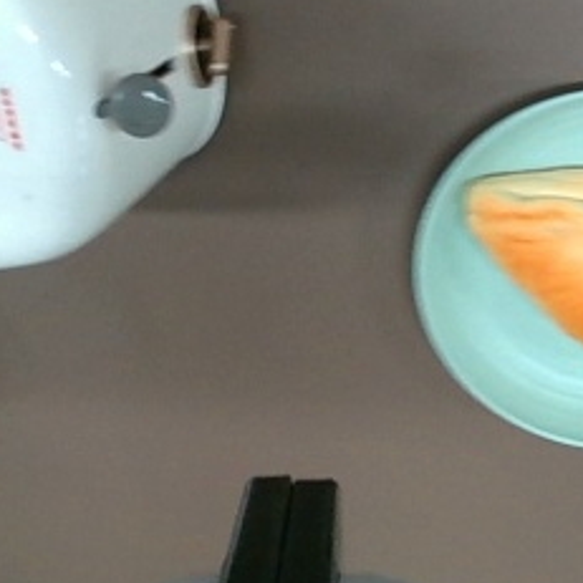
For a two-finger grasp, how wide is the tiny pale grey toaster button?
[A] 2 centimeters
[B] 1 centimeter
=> A
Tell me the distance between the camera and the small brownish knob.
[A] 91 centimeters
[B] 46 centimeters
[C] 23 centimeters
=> B
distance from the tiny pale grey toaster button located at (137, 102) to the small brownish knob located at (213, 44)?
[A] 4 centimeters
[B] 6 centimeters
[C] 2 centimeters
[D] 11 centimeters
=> D
